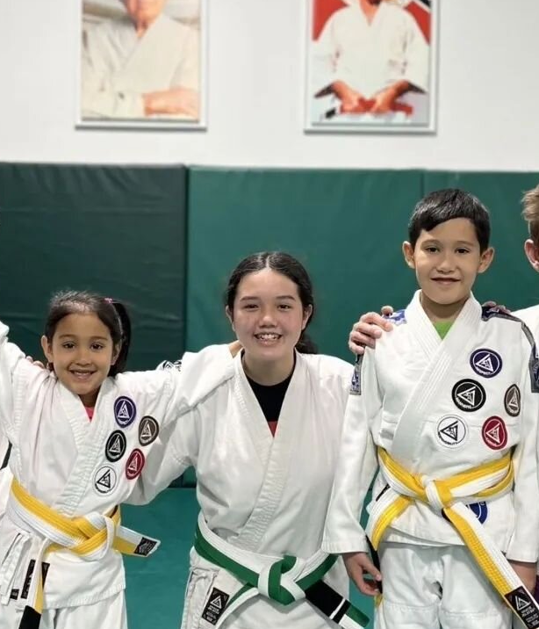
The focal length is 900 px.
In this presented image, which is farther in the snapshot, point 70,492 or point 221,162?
point 221,162

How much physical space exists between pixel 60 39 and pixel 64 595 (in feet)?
15.4

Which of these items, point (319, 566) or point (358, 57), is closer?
point (319, 566)

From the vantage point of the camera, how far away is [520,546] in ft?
6.95

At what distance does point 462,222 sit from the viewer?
83.8 inches

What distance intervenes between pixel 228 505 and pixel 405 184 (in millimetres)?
4029

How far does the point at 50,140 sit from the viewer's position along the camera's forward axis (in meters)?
5.99

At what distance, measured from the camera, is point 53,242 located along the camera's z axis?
585 cm

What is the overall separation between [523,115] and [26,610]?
201 inches

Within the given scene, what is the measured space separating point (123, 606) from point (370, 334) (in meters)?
0.91

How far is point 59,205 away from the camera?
5.87m

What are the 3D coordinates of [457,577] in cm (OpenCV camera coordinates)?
(44, 62, 212)

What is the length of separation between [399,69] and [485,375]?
169 inches

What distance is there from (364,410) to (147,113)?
4190mm

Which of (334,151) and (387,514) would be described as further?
(334,151)

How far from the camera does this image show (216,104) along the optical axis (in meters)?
6.06

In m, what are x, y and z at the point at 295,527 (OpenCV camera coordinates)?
(0.07, 0.55, 2.33)

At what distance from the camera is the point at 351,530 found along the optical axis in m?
2.20

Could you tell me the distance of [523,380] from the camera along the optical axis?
220cm

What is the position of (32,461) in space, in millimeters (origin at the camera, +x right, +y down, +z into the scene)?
(-567, 351, 2120)

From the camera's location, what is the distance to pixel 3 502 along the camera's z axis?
2.27m
